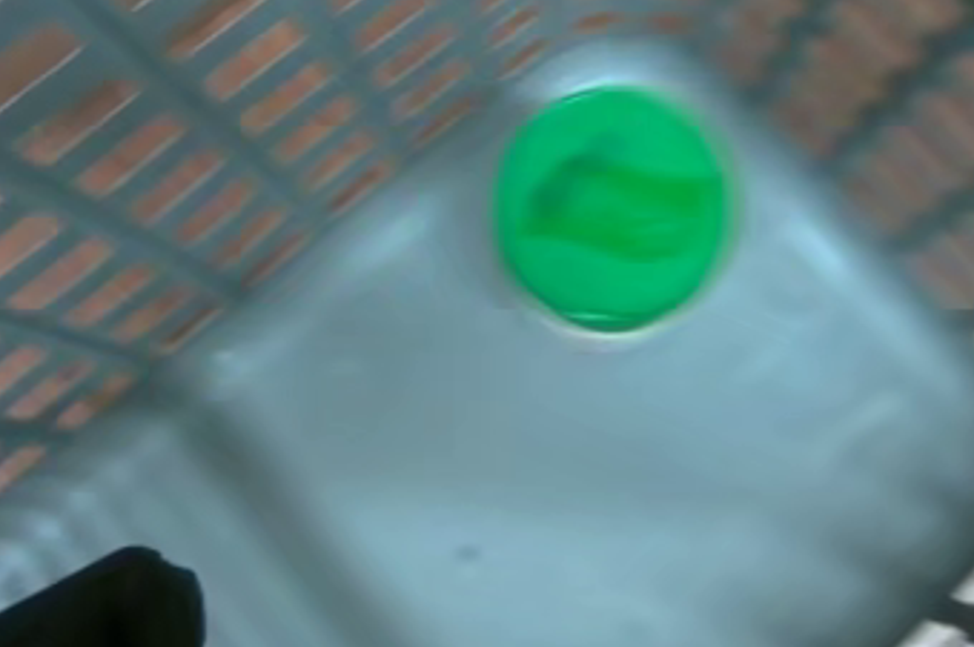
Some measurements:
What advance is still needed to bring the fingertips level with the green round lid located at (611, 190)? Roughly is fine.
17 cm.
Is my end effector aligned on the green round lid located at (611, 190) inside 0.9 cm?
No.
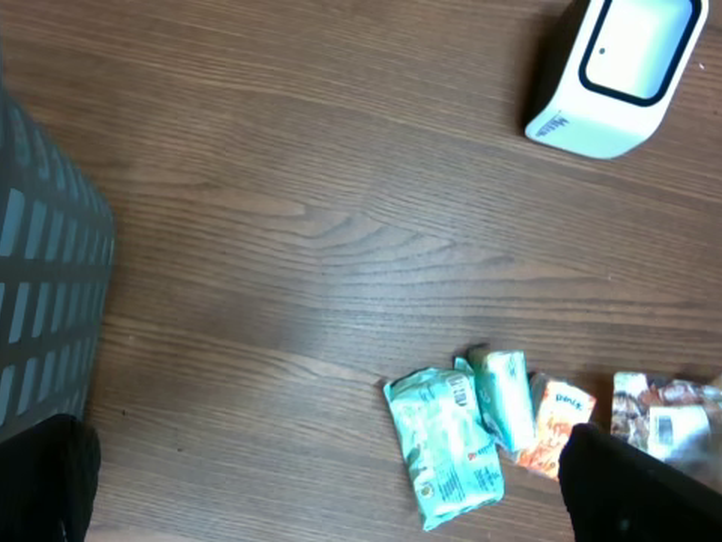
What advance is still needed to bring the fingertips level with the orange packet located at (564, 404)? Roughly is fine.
24 cm.
